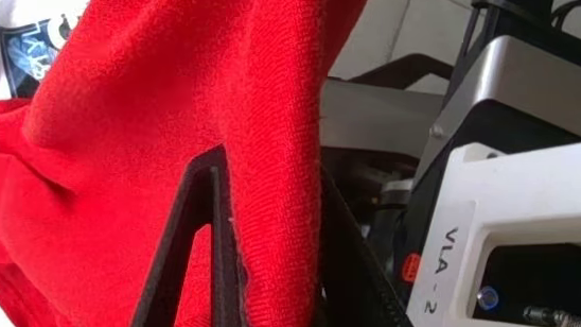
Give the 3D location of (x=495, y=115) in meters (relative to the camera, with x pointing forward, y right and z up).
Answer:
(0.533, 0.147, 0.034)

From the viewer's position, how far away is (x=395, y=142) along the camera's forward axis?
80.5 centimetres

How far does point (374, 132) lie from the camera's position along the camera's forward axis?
0.800 m

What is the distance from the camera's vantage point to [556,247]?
0.532 m

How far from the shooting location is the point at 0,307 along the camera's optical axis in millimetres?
561

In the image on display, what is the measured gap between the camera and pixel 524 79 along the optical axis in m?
0.539

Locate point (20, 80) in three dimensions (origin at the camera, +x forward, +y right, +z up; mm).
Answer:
(603, -246, 76)

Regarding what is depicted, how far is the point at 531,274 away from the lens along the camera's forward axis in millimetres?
532

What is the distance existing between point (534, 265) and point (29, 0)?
486 millimetres

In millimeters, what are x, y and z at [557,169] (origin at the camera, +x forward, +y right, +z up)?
(417, 149, -4)

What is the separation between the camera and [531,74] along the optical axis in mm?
542

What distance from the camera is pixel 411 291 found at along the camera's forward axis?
51.0cm

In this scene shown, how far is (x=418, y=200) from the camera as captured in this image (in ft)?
1.814
